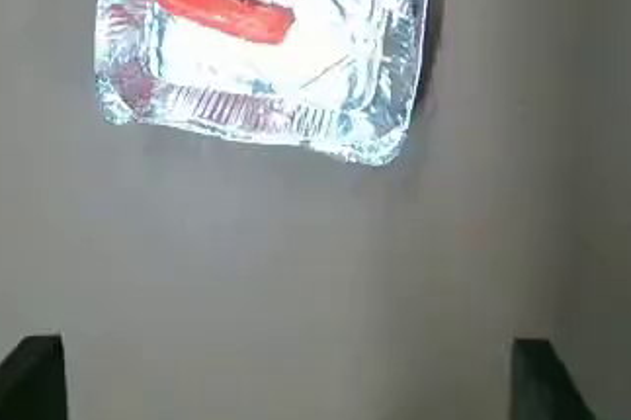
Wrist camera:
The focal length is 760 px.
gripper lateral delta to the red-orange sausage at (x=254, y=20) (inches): 2.1 to the left
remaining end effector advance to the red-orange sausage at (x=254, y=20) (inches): 15.3
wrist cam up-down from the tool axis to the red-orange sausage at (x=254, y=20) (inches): 2.4 up
